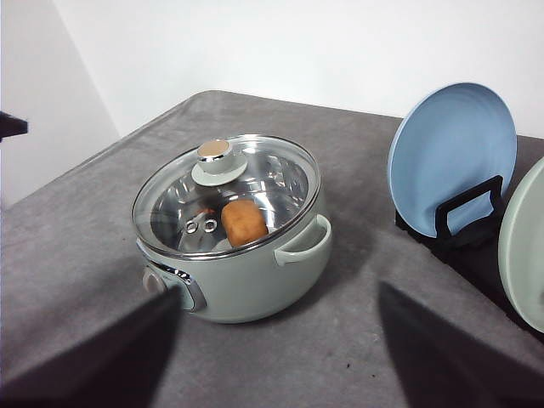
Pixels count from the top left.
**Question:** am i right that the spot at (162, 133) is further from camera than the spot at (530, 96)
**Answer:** yep

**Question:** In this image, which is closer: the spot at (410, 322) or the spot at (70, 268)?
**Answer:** spot at (410, 322)

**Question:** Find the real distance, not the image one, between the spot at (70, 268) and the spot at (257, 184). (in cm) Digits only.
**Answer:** 34.2

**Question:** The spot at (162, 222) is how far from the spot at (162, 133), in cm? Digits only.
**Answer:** 51.4

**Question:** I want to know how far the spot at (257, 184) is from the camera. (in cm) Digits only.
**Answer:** 55.9

